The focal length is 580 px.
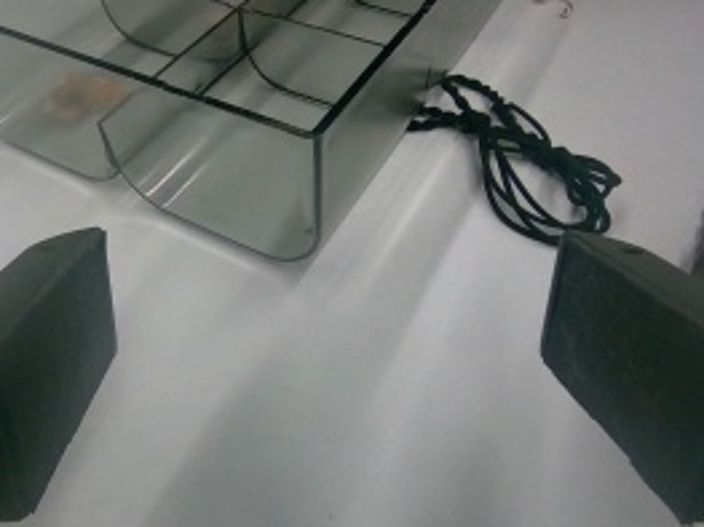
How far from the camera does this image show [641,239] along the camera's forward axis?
0.503 feet

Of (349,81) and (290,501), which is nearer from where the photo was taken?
(290,501)

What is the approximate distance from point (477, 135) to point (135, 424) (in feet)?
0.397

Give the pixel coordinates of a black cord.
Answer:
[525,167]

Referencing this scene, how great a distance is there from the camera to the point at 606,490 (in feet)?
0.371

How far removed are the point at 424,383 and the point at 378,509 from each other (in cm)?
2.8

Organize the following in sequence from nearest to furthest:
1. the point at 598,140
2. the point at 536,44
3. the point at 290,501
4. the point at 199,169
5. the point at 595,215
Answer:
the point at 290,501, the point at 199,169, the point at 595,215, the point at 598,140, the point at 536,44

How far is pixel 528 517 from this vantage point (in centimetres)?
10.9

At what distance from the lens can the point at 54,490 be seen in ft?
0.350

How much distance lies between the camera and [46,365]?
0.210ft

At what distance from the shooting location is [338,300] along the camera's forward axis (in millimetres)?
138

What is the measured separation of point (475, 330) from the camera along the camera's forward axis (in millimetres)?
134

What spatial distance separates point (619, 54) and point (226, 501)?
189 mm

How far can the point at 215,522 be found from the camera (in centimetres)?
10.5

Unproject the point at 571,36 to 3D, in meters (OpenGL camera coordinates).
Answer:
(0.075, 0.079, -0.213)

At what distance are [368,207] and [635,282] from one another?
3.53 inches

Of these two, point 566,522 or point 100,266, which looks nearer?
point 100,266

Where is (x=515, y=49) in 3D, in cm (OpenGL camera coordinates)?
(5.5, 7.3, -20.7)
